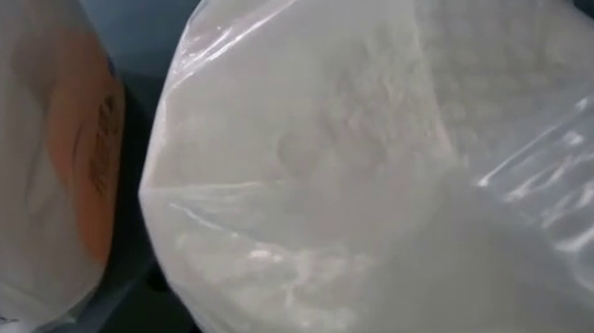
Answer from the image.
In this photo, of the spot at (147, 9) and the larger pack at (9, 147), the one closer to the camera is the larger pack at (9, 147).
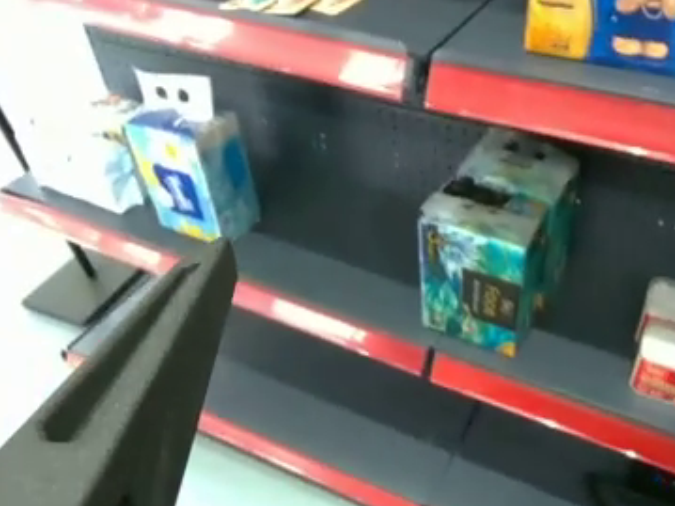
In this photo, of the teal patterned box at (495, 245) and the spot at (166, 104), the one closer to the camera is the teal patterned box at (495, 245).
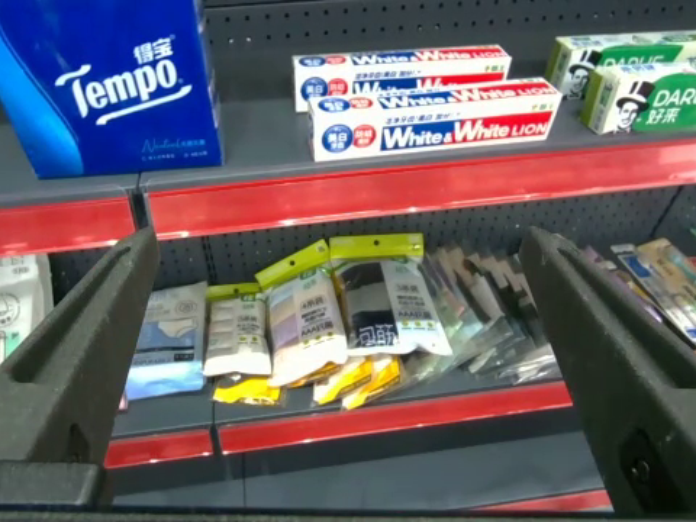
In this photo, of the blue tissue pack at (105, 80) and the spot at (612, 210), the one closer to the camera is the blue tissue pack at (105, 80).
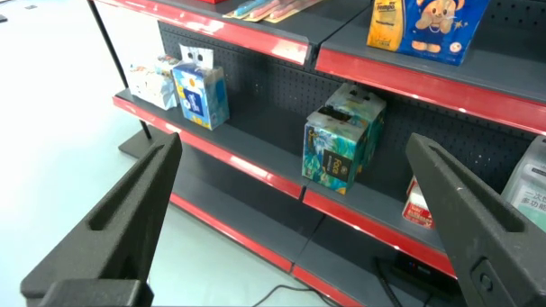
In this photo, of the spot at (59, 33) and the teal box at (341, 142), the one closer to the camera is the teal box at (341, 142).
